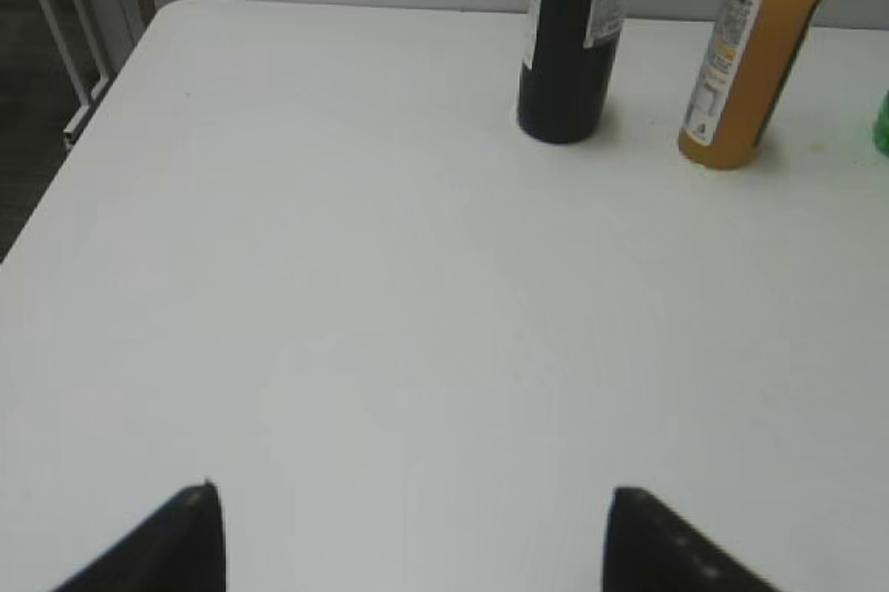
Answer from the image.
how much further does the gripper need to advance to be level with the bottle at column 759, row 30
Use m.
0.38 m.
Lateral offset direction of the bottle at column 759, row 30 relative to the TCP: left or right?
Right.
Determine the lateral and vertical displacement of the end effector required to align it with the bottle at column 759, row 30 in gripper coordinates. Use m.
0.20 m right and 0.08 m up.
